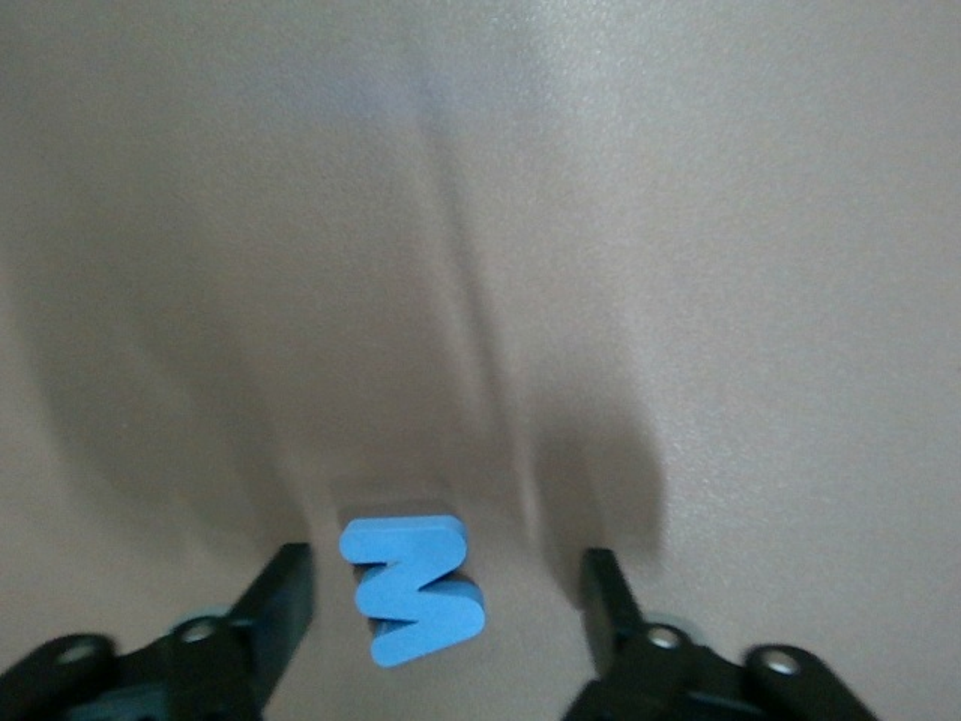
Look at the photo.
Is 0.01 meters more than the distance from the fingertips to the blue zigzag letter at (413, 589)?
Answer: no
